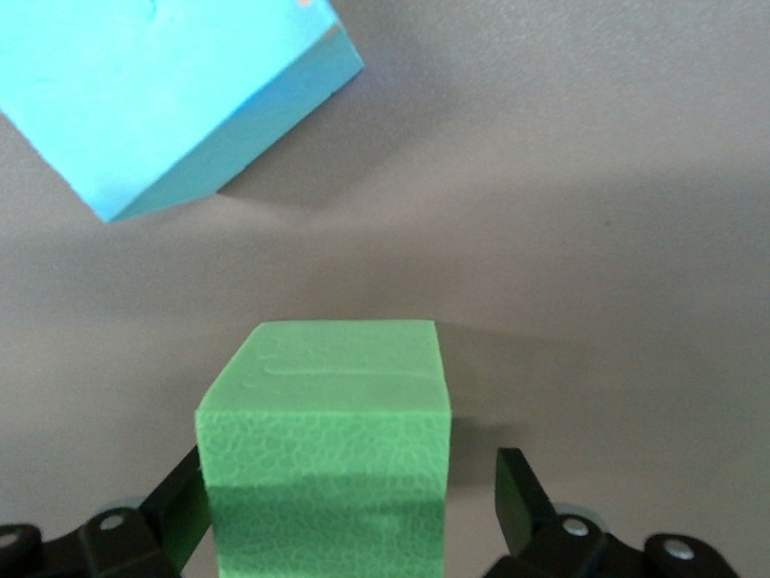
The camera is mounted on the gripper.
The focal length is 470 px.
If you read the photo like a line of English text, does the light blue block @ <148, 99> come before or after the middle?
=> Before
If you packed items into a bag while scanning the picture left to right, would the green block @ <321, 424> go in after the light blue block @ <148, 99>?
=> Yes
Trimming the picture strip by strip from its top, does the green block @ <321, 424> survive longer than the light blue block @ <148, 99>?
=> Yes
